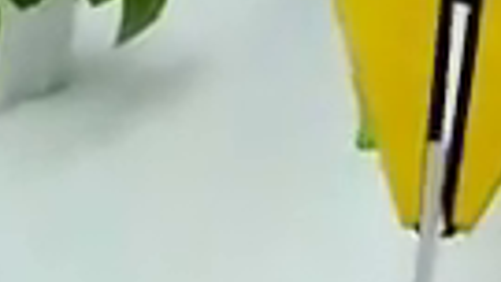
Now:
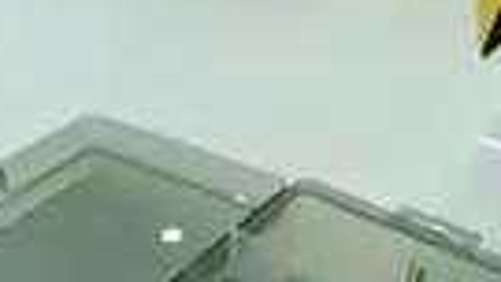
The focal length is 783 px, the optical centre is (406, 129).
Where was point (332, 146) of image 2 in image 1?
out of view
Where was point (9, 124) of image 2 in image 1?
out of view
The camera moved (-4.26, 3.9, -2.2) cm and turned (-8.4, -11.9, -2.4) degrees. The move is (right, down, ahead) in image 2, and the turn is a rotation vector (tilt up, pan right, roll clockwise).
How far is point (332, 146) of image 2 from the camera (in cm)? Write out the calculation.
Match in image 1: out of view, so can't triangulate
Depth: about 42.9 cm
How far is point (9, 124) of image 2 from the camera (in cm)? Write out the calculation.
Match in image 1: out of view, so can't triangulate
Depth: about 38.8 cm
